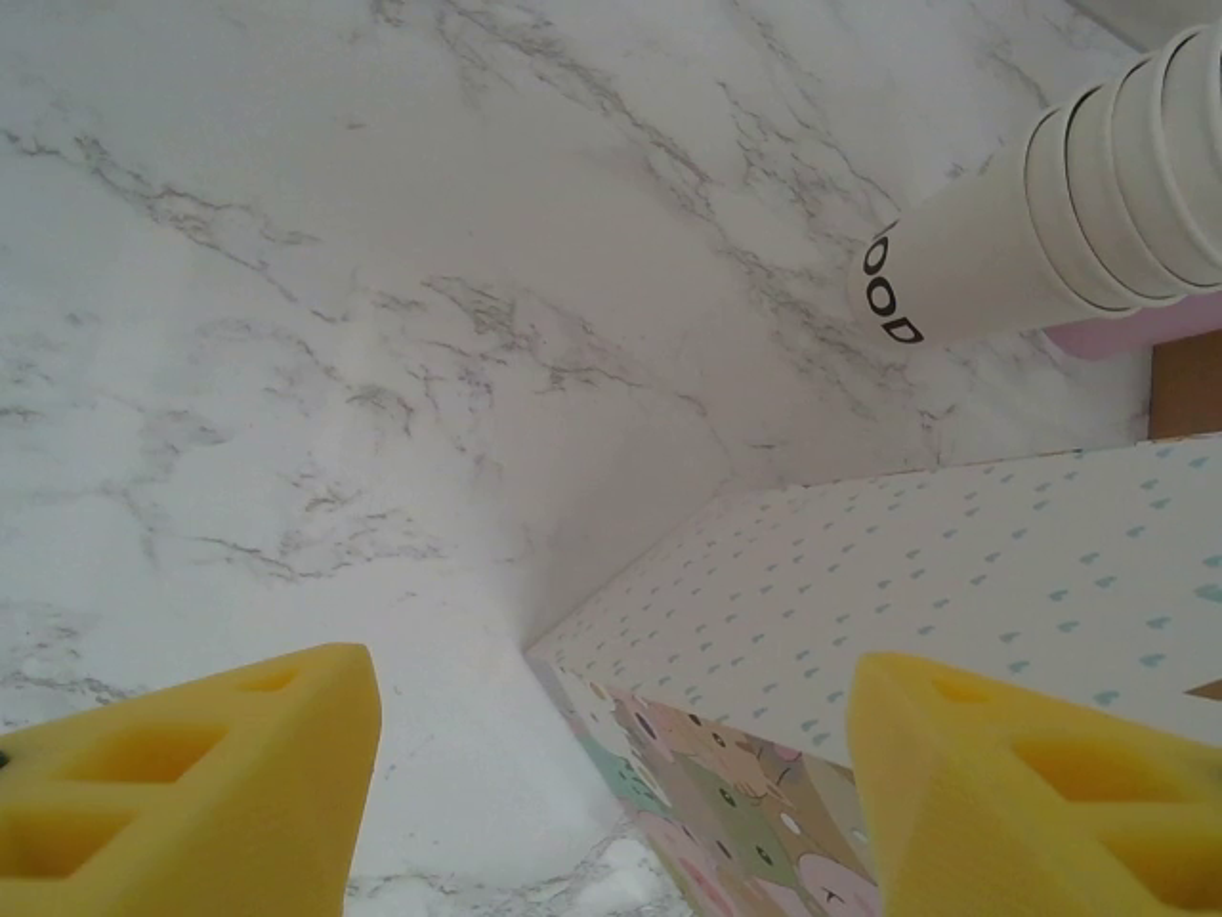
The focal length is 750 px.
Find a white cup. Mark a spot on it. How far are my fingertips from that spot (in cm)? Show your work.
Where the fingertips would meet: at (615, 689), depth ≈ 9.5 cm
White cup: at (1156, 205), depth ≈ 23.9 cm
Ahead = object depth − fingertip depth = 23.9 − 9.5 = 14.4 cm
Right of the fingertips ≈ 17.7 cm
Down from the fingertips ≈ -11.1 cm
Total distance = √(ahead² + right² + down²) = √(14.4² + 17.7² + (-11.1)²) = 25.4 cm
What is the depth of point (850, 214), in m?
0.39
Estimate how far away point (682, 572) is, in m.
0.26
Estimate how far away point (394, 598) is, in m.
0.27
